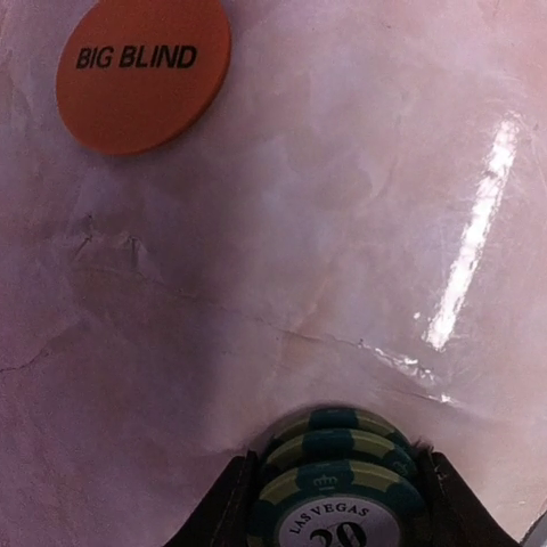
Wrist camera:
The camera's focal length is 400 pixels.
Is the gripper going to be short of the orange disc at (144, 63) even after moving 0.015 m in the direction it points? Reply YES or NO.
YES.
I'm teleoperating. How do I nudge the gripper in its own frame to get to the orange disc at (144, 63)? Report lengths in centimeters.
Left by 4.6 cm; up by 9.7 cm; forward by 3.2 cm.
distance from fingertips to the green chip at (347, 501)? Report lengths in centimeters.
2.4 cm.
